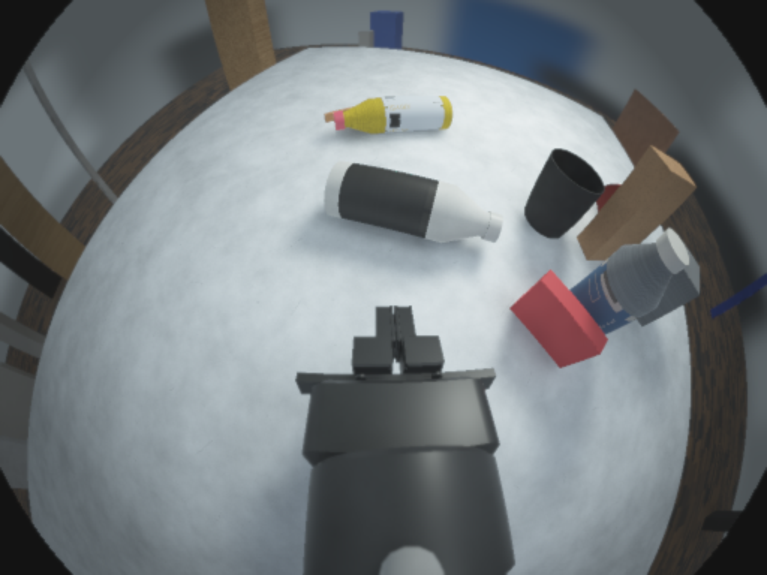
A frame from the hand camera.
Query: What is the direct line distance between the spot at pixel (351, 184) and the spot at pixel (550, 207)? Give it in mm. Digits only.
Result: 213
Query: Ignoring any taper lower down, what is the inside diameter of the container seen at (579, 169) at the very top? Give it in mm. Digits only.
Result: 71
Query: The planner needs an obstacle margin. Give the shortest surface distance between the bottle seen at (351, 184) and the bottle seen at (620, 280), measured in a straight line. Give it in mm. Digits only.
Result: 90
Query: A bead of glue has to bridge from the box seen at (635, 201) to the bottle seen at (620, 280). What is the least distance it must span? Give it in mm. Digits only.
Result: 67
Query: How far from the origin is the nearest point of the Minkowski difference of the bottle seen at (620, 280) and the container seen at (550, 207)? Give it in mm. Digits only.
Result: 73
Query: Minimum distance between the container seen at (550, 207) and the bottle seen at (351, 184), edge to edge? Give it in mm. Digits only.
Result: 63
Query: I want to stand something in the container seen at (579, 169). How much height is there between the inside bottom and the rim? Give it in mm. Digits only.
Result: 86
